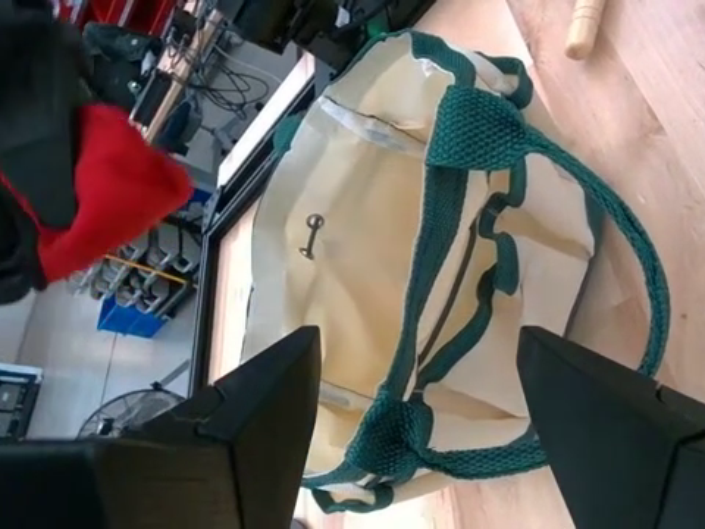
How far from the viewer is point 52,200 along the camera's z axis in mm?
181

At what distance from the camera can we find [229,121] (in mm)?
3588

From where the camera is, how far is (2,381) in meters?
3.829

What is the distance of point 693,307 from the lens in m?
0.207

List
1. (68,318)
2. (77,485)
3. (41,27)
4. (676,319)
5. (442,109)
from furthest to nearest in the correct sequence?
(68,318), (676,319), (41,27), (442,109), (77,485)

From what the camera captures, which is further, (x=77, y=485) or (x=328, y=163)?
(x=328, y=163)

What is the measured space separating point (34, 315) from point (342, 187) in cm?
461.8

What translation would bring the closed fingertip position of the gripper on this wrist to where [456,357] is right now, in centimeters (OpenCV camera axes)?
(2.3, 1.6, 7.1)

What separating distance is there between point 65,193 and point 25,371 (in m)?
4.537

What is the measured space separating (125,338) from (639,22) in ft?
15.041

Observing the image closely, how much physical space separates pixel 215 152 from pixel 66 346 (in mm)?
2059

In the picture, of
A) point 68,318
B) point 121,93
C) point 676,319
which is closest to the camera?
point 676,319

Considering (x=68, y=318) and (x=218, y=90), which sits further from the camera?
(x=68, y=318)

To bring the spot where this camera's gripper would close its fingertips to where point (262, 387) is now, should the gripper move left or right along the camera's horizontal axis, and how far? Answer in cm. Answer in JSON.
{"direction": "left", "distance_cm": 3.1}

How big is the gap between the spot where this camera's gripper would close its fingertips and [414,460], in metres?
0.066

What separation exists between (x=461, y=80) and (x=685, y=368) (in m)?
0.164

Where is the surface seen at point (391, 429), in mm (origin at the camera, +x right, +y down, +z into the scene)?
(13, 53, 151)

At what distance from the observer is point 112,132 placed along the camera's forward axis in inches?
7.55

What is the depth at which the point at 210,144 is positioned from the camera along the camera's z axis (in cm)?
361.4

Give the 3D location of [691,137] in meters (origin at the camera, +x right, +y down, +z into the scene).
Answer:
(0.172, -0.065, 0.230)

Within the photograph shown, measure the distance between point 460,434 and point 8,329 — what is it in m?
4.804

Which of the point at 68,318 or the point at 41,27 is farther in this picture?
the point at 68,318

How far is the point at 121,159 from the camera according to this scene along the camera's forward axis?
189mm

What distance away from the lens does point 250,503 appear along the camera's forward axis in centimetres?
6.7

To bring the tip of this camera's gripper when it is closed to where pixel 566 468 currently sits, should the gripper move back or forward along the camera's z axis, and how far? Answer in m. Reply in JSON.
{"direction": "back", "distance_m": 0.026}

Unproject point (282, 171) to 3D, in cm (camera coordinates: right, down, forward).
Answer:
(-3.4, -4.6, 23.7)

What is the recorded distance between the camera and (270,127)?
67.1 cm
